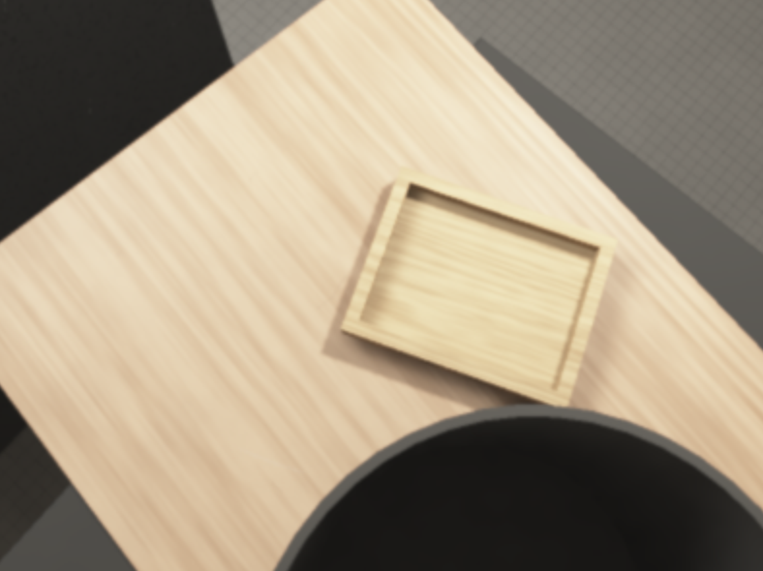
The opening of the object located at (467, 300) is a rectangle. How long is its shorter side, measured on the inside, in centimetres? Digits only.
8.2
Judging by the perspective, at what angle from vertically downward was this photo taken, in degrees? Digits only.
12
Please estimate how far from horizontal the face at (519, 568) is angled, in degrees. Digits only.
0
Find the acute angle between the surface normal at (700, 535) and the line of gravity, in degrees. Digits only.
88
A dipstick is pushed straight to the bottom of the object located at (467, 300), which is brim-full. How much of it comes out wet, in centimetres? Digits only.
1.0
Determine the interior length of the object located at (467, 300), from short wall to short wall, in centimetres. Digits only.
10.9
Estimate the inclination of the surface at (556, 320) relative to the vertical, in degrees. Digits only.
90
